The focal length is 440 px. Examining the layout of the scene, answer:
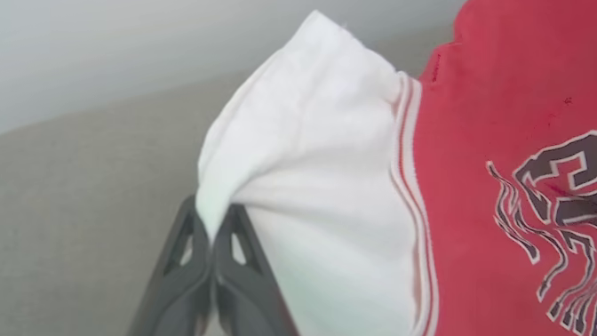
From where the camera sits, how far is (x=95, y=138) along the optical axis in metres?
0.394

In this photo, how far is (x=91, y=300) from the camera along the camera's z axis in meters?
0.319

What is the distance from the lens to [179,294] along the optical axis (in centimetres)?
7.0

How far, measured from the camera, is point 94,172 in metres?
0.375

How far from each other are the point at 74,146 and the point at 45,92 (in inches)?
8.78

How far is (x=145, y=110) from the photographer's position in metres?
0.412

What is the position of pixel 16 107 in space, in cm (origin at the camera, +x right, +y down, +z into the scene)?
(-38.1, -8.1, 53.3)

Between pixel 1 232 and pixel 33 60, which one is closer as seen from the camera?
pixel 1 232

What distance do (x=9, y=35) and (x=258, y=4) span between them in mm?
310

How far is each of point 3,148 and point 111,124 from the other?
111 millimetres

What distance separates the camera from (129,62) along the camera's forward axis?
56.1cm

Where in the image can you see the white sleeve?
[309, 182]

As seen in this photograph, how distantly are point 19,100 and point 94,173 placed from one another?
267mm

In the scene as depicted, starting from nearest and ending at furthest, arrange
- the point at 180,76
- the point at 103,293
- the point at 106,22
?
1. the point at 103,293
2. the point at 106,22
3. the point at 180,76

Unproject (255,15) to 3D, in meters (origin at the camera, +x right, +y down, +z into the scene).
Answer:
(-0.056, -0.200, 0.563)

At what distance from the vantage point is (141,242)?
0.344m

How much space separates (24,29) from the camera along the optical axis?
0.462 metres

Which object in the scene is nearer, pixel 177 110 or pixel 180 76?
pixel 177 110
